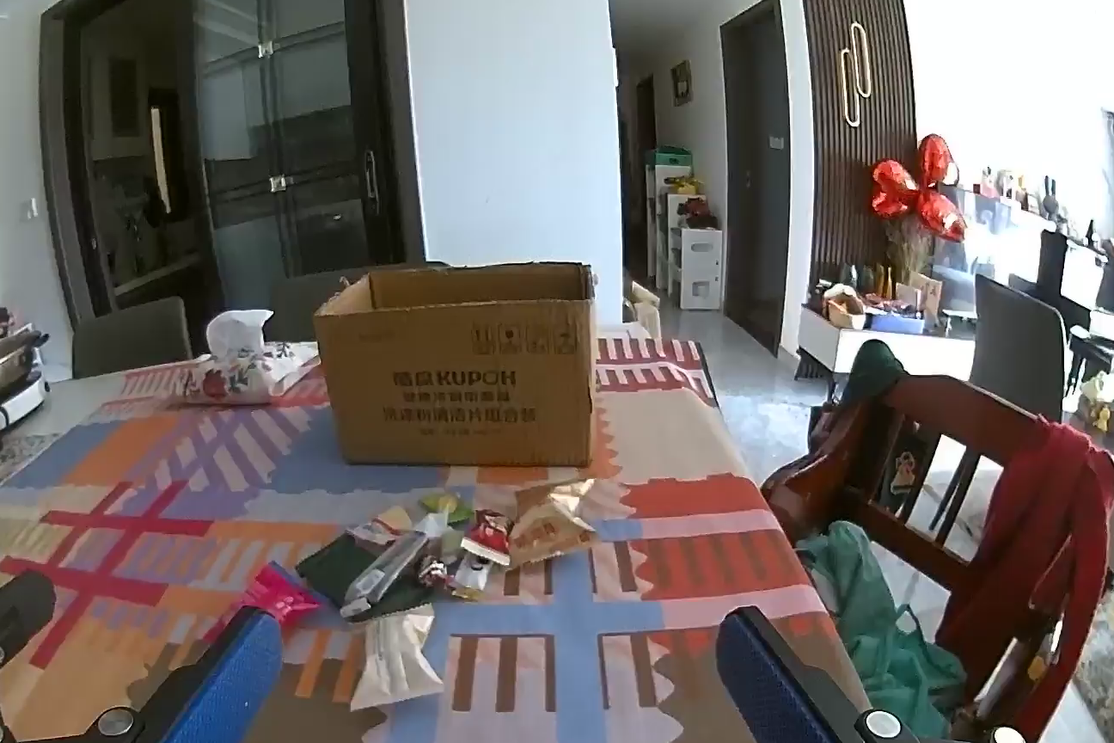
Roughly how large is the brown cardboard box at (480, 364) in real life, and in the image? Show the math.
Actual span ≈ 23.1 cm
Opposite edges: (321, 364), (594, 364)
Span in pixels = 594 − 321 = 273 px
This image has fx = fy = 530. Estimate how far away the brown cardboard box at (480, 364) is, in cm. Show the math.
Depth = focal length × actual span ÷ span in pixels = 530 × 23.1 ÷ 273 = 44.8 cm
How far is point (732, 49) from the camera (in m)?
2.47
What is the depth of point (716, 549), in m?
0.35
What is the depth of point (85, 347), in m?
0.98
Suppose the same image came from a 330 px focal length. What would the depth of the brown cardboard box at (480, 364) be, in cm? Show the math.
Depth = focal length × actual span ÷ span in pixels = 330 × 23.1 ÷ 273 = 27.9 cm
